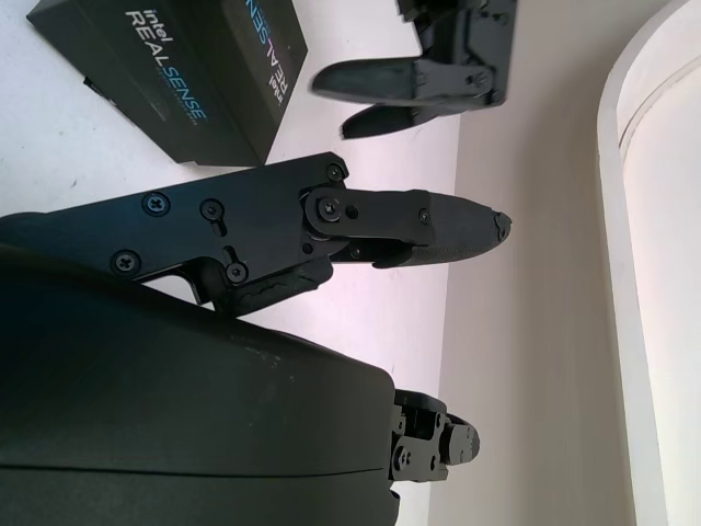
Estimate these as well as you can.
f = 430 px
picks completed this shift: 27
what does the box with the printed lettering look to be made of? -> Cardboard, by the look of it
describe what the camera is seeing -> Black robotic gripper fingers reach over a white surface, with a dark Intel RealSense box at the top left and a white curved-edged object on the right.
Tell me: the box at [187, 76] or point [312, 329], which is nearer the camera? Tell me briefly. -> Looks like the box at [187, 76].
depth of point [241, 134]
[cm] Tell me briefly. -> Around 21.2 cm.
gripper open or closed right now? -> Open
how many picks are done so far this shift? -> 27 picks
